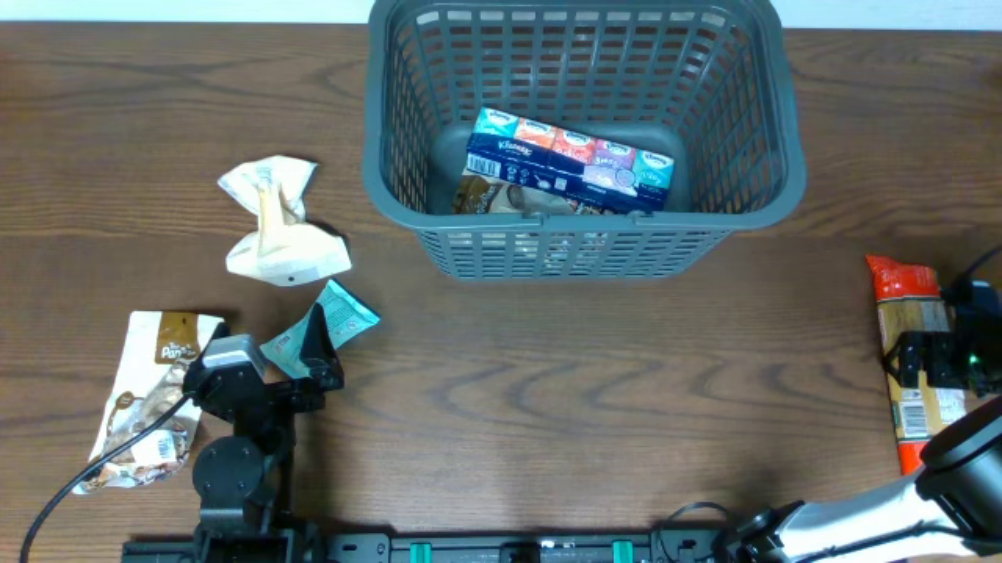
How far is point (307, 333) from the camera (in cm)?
70.9
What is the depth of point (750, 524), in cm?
72.1
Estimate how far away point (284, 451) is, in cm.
67.0
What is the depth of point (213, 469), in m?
0.580
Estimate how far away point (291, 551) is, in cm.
63.4
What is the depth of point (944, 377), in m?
0.806
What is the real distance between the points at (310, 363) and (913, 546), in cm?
53.6
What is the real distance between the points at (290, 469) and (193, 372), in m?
0.135
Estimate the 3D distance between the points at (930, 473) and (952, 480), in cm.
2.2
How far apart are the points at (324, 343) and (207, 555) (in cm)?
22.3
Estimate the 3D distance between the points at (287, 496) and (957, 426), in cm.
55.6
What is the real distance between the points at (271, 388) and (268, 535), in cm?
13.2
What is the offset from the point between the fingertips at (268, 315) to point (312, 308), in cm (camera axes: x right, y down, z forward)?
4.9, -0.7, -1.4
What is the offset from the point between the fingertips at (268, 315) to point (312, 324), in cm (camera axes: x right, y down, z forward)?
5.4, 0.8, -3.1
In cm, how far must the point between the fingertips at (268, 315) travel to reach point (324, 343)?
6.9
